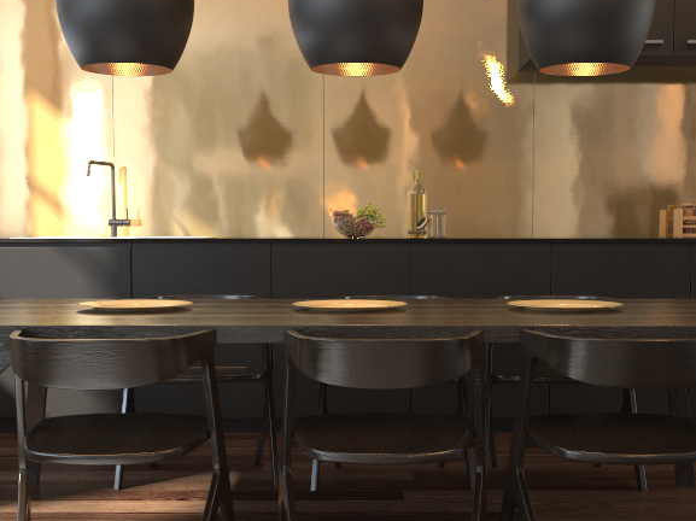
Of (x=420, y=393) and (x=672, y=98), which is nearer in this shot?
(x=420, y=393)

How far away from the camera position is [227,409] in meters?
4.82

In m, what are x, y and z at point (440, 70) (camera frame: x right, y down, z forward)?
(0.47, -0.96, 5.46)

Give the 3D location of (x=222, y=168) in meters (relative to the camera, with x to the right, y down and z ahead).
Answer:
(-0.64, -0.47, 5.50)

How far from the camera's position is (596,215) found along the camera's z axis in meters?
5.47

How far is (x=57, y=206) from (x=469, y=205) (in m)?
2.12

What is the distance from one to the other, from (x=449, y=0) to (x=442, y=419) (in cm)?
312

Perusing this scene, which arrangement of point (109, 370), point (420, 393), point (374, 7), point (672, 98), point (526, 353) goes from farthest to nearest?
point (672, 98)
point (420, 393)
point (374, 7)
point (526, 353)
point (109, 370)

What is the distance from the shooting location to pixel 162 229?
5.51 meters

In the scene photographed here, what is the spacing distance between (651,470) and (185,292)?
7.06 ft

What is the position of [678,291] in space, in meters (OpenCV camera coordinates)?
(1.49, 0.14, 4.77)

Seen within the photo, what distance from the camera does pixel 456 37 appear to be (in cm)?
546

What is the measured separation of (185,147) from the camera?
550 centimetres

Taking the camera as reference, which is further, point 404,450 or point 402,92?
point 402,92

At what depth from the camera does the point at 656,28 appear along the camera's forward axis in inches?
196

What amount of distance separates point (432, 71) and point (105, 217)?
1.83 m

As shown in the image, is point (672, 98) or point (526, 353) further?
point (672, 98)

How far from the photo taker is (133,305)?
3436 millimetres

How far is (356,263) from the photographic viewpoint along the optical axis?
189 inches

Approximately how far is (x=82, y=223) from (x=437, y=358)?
3.46 m

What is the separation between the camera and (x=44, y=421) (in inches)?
113

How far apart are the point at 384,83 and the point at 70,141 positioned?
163cm

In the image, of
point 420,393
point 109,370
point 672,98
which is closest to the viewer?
point 109,370
